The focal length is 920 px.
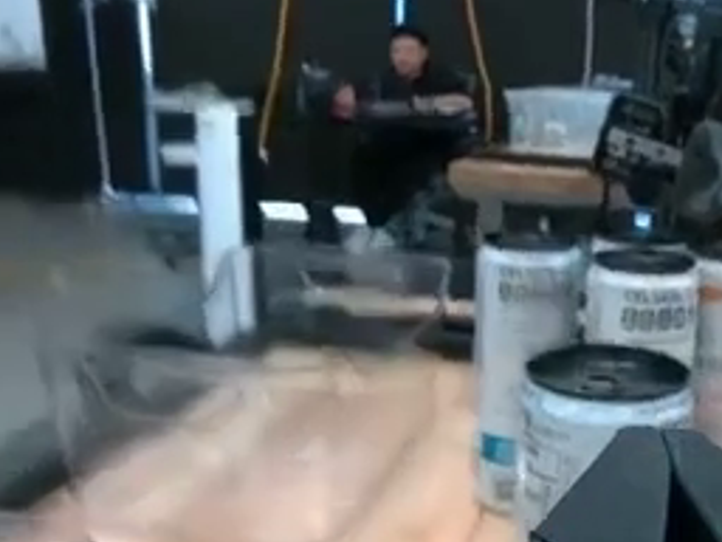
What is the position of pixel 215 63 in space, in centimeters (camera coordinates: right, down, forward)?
(-56.8, -85.6, 407.2)

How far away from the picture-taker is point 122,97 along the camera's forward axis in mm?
4216

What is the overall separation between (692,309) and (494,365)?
11.3 centimetres

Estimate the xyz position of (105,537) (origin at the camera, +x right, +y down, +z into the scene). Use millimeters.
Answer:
(-113, 123, 450)

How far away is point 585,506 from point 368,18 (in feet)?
12.755

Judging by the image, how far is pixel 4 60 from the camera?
13.990 feet

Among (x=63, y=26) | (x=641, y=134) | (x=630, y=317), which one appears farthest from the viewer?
(x=63, y=26)

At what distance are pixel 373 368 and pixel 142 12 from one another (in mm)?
3751

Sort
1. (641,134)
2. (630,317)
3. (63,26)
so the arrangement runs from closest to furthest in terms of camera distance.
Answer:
1. (630,317)
2. (641,134)
3. (63,26)

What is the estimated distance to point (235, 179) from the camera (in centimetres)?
265.4

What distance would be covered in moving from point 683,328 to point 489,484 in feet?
0.424

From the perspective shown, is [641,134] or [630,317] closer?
[630,317]

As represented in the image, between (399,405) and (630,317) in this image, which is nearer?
(630,317)

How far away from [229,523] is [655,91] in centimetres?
35.2

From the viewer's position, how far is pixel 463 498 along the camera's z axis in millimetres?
461

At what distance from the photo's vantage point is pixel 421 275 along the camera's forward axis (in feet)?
2.561

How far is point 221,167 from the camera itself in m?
2.646

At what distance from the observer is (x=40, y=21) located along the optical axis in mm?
4234

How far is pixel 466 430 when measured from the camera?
535mm

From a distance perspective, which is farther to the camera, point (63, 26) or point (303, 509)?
point (63, 26)

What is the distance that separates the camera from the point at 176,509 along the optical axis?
47.0cm

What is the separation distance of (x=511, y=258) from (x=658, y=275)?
0.269 ft

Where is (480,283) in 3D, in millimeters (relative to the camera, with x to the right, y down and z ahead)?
(66, 7, 495)
